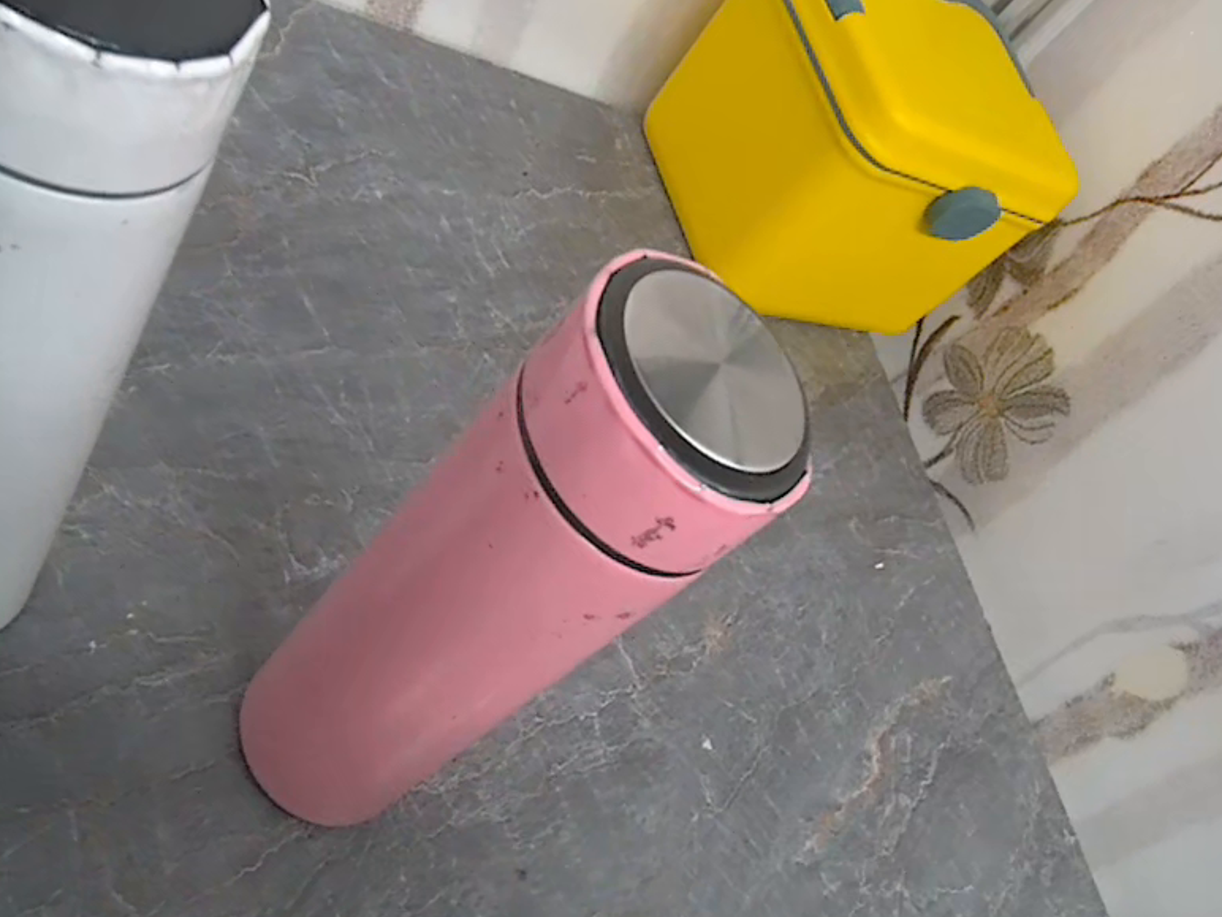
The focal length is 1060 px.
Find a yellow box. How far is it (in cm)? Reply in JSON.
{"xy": [853, 143], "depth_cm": 56.2}
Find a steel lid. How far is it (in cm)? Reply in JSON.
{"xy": [706, 374], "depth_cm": 22.5}
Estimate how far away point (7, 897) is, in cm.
30.1
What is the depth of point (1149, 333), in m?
0.681
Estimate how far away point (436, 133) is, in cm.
56.5
